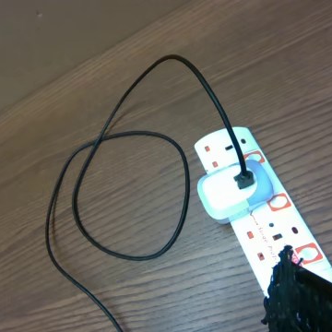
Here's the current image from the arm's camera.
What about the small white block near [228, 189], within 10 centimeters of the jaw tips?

No

